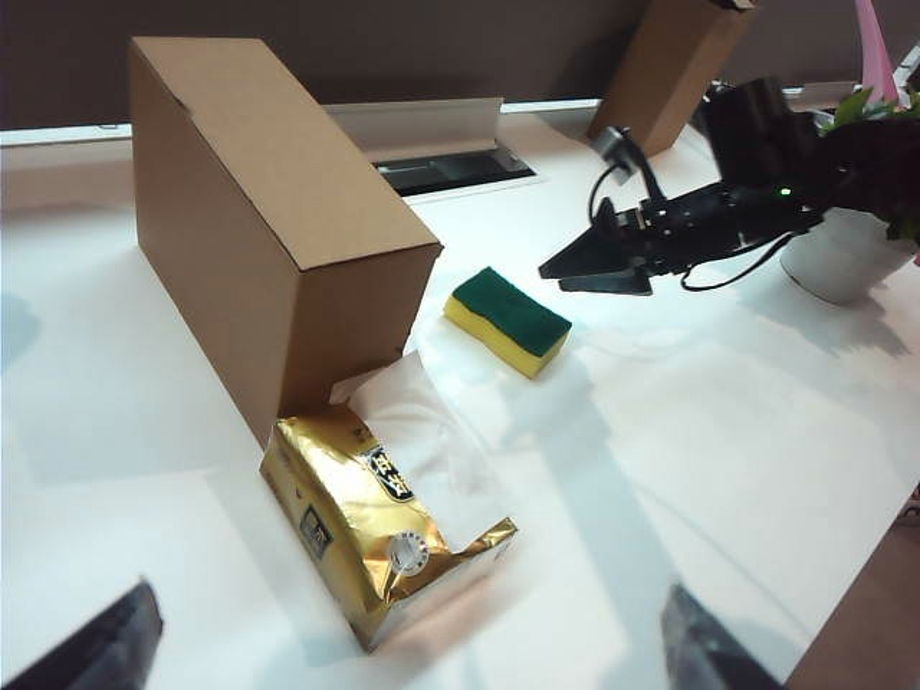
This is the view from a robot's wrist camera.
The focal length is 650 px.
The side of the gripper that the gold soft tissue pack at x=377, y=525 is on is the left.
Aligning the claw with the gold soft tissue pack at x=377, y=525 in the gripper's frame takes 2 inches to the left and 7 inches down.
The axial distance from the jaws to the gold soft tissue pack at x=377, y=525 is 8 inches.
